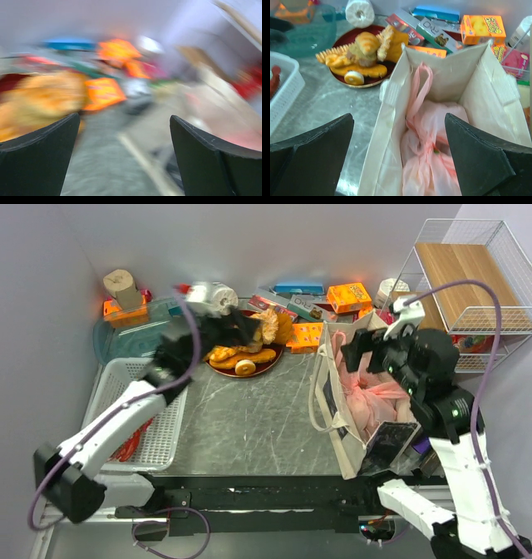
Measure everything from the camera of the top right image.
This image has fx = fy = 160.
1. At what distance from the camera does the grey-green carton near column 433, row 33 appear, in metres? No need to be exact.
0.58m
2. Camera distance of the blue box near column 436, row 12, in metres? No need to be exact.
0.64m
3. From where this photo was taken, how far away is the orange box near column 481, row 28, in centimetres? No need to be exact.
55cm
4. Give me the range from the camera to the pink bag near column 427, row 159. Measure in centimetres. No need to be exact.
28cm
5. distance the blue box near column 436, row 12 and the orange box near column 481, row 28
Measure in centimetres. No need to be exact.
20cm
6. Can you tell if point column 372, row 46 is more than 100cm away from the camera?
no
